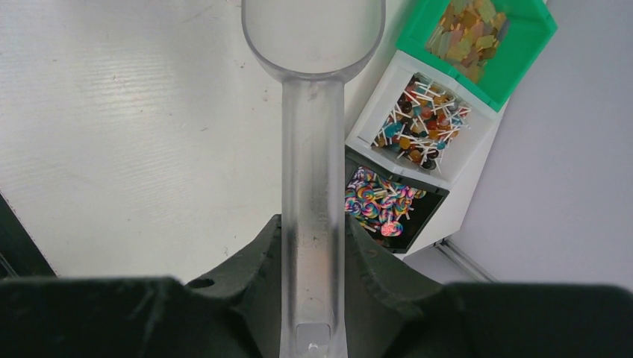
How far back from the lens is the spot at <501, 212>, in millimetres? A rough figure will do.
The depth is 635 millimetres.

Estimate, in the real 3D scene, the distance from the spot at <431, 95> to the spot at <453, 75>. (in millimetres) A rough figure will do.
Looks like 74 millimetres.

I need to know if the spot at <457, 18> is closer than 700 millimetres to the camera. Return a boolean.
True

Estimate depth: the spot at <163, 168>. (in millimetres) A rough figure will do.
About 322 millimetres.

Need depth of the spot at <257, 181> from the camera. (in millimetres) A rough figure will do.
It's roughly 388 millimetres from the lens.

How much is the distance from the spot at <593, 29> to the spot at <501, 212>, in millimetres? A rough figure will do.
roughly 334 millimetres

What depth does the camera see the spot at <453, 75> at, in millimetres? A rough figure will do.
About 345 millimetres from the camera.

